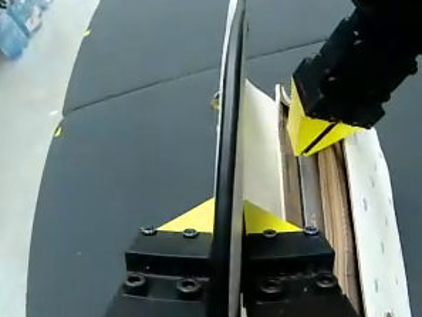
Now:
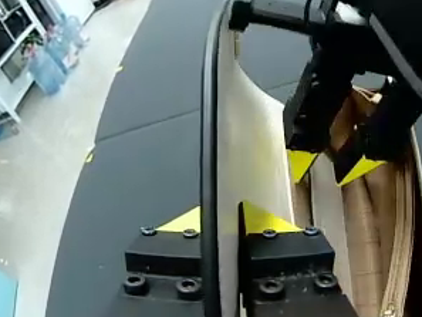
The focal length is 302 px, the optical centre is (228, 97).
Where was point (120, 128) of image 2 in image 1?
[90, 98]
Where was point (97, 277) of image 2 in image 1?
[77, 261]
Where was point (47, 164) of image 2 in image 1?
[11, 131]
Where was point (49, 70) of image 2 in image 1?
[11, 34]
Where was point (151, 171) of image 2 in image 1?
[126, 143]
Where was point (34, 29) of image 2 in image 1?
out of view
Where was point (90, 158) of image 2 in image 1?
[59, 131]
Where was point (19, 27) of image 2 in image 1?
out of view
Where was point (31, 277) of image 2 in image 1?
[2, 252]
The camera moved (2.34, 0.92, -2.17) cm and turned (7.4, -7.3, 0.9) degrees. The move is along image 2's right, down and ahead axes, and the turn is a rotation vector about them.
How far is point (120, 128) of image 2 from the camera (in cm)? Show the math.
Match in image 1: (90, 98)
Lens distortion: too large to triangulate
Estimated depth ≈ 51.7 cm
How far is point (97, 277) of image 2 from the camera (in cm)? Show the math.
Match in image 1: (77, 261)
Lens distortion: too large to triangulate
Estimated depth ≈ 30.4 cm
